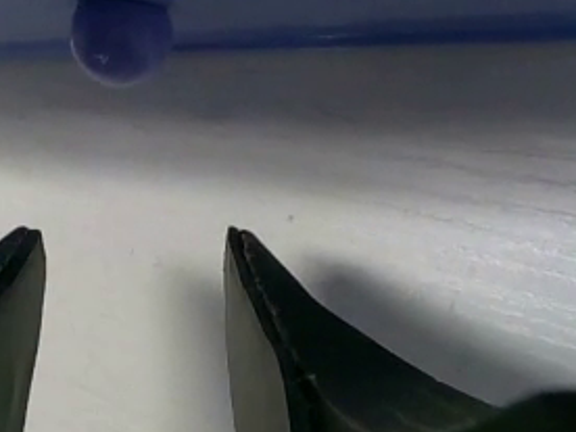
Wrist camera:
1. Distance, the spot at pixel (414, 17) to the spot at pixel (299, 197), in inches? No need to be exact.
2 in
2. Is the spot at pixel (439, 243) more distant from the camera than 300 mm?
No
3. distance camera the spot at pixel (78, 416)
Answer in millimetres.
Approximately 204 mm.
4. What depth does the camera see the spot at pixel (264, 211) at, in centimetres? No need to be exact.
Maybe 18 cm.
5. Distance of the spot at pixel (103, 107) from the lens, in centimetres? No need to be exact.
Around 20 cm.
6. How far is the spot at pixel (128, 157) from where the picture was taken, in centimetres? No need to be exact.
That's 20 cm.
